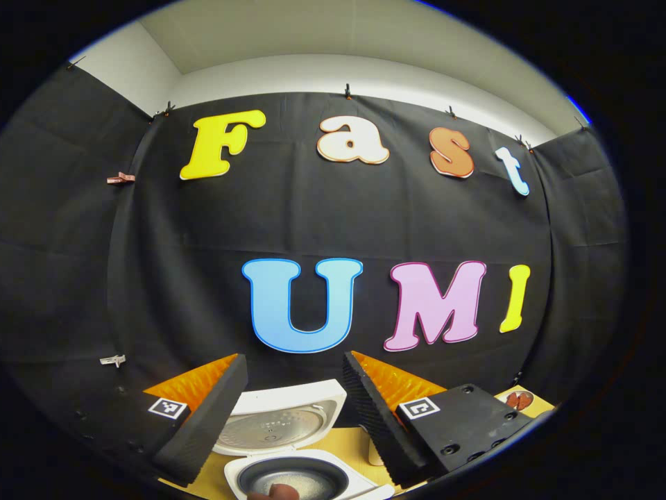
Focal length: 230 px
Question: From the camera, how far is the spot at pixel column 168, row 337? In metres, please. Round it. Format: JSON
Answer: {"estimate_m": 0.50}

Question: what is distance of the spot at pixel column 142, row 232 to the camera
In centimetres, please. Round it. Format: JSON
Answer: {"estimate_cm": 53}

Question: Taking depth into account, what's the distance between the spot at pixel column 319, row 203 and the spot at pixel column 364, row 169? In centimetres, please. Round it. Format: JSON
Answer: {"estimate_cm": 20}

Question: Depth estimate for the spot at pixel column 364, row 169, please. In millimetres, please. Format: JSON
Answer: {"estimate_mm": 649}

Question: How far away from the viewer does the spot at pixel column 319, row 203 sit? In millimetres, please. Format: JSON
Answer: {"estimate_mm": 618}

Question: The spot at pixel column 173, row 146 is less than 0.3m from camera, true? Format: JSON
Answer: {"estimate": false}

